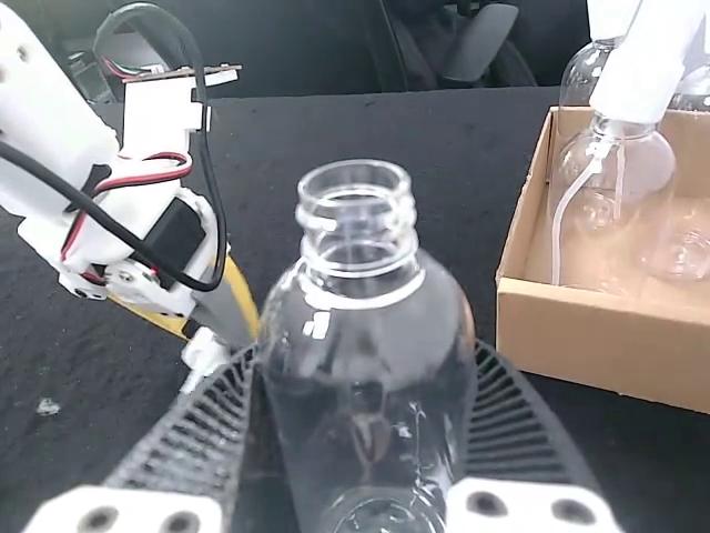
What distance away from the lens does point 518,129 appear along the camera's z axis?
1.124 feet

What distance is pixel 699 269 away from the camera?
245mm

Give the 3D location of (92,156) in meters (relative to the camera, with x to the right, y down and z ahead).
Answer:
(-0.089, -0.037, 0.175)

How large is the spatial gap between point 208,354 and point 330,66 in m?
0.556

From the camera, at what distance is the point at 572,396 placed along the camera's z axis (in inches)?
8.24

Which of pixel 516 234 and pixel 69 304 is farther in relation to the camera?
pixel 69 304

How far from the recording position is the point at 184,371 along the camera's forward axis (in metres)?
0.257

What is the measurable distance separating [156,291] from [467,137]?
24.0 cm

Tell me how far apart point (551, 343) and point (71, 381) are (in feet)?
0.782

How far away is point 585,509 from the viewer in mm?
74

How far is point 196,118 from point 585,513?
19.4cm

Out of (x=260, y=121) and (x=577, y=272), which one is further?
(x=260, y=121)

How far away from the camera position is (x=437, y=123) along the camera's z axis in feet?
1.203

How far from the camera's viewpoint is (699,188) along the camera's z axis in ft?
0.907

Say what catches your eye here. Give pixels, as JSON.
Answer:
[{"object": "uncapped clear bottle", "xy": [364, 365]}]

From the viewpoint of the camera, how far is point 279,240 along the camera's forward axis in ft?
1.024

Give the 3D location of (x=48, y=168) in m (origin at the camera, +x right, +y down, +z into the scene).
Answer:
(-0.096, -0.030, 0.161)
